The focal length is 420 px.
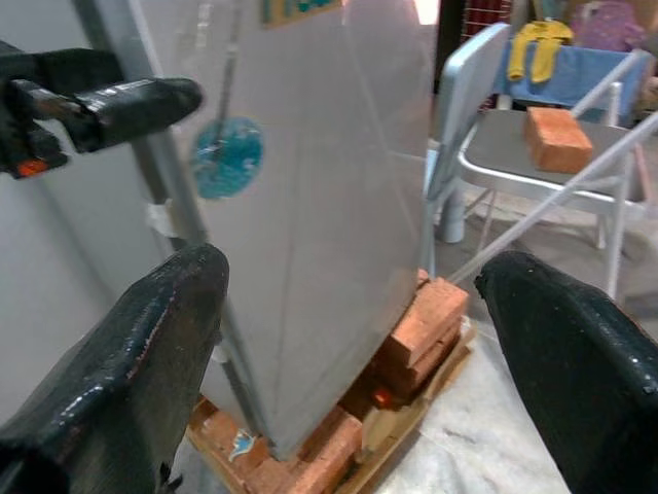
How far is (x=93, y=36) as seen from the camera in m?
0.287

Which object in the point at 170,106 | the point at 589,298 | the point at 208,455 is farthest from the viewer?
the point at 208,455

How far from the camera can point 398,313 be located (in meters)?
0.856

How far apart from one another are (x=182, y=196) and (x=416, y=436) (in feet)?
2.483

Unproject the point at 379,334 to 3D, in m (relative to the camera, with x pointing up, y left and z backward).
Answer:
(-0.184, -0.098, -0.812)

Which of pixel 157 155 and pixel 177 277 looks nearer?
pixel 177 277

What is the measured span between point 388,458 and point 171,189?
0.678 meters

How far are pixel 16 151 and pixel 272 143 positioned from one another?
206mm

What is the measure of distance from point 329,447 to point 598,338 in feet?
2.498

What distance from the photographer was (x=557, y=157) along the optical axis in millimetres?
864

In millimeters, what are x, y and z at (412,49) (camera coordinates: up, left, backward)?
(246, -107, -538)

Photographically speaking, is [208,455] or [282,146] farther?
[208,455]

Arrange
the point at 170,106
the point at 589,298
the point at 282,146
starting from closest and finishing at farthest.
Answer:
the point at 589,298 → the point at 170,106 → the point at 282,146

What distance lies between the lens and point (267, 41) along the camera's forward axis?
343 millimetres

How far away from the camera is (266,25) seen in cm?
33.6

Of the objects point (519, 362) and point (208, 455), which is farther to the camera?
point (208, 455)

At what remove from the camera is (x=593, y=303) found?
7.1 centimetres

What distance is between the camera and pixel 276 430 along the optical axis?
0.615 meters

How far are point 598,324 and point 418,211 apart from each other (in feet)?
2.364

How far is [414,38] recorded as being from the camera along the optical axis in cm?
53.3

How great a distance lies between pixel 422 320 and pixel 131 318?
836mm

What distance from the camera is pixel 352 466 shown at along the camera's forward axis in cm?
79.1

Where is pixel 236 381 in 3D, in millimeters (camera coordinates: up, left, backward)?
(-177, 116, -523)
